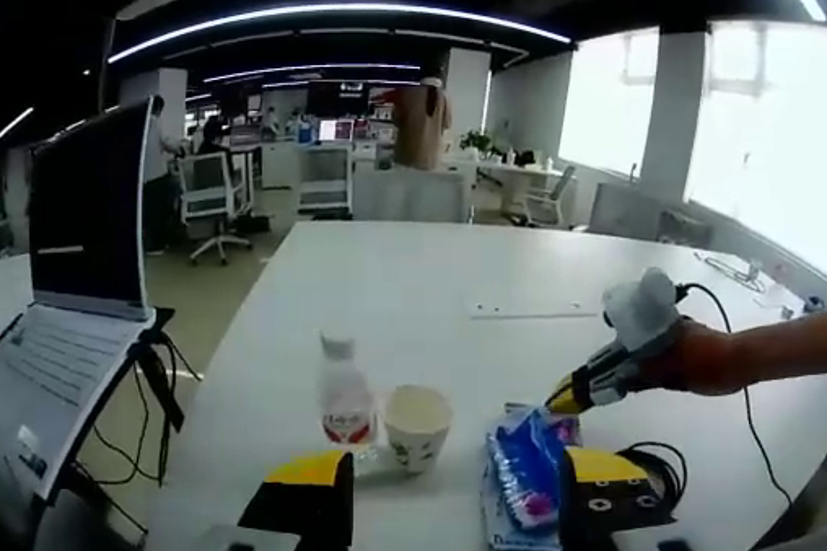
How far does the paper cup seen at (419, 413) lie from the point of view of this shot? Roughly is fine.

13 in.

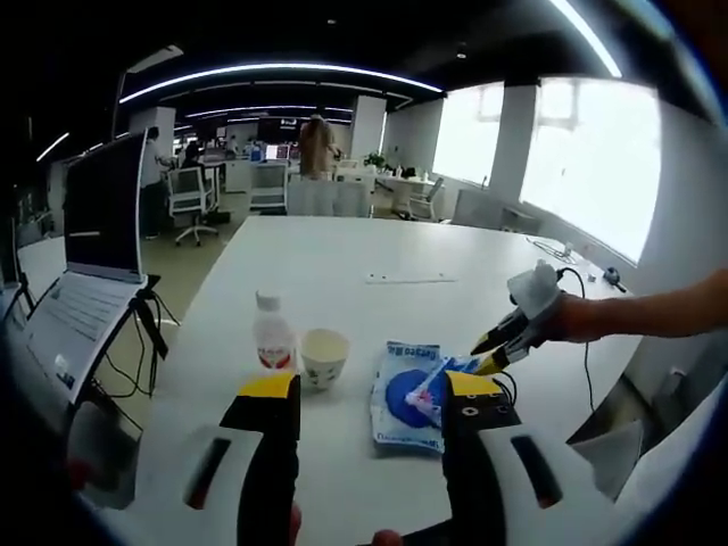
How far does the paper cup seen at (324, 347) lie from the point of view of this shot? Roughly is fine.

13 in.

